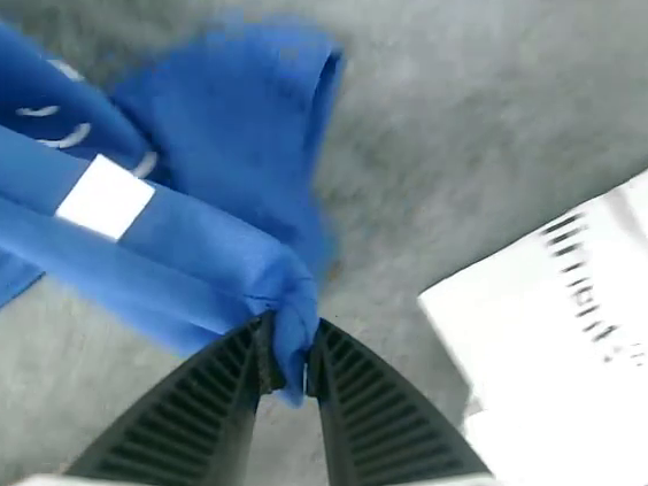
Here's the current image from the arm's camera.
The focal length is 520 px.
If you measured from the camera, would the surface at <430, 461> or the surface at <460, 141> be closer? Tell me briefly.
The surface at <430, 461>, by the look of it.

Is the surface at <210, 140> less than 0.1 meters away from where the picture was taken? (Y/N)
N

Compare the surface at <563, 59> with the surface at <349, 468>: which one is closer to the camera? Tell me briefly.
The surface at <349, 468> is closer.

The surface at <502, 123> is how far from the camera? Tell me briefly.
It's roughly 0.244 meters from the lens.

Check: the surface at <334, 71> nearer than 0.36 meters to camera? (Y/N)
Y

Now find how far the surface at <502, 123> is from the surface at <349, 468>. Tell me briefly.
It's about 0.200 meters.

